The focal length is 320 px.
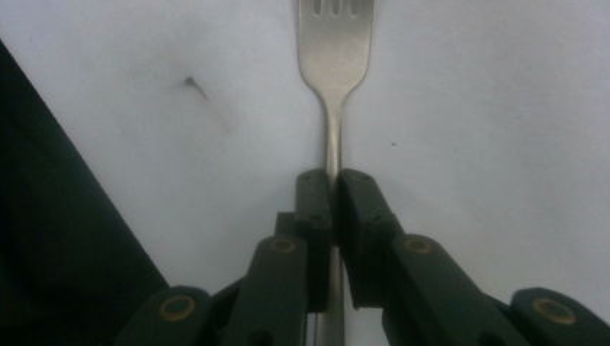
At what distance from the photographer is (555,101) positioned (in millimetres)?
109

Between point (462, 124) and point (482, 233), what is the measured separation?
0.133 ft

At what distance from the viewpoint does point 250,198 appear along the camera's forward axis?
11.2cm

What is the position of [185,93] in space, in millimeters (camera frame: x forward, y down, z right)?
(107, -27, -41)

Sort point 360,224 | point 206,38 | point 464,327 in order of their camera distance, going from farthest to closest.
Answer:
1. point 206,38
2. point 360,224
3. point 464,327

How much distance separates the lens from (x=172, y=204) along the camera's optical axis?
0.366 feet

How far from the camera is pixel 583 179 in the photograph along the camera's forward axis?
112mm

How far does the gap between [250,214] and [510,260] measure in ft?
0.318

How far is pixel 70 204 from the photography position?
111mm

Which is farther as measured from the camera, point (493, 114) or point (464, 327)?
point (493, 114)

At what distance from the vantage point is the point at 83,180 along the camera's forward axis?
11.0cm

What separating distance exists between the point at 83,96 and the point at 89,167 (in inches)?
0.96

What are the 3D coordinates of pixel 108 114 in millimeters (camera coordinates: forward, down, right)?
(107, -20, -67)

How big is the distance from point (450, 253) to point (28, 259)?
0.153 m

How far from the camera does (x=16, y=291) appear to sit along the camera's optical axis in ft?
0.374

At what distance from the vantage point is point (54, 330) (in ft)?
0.381
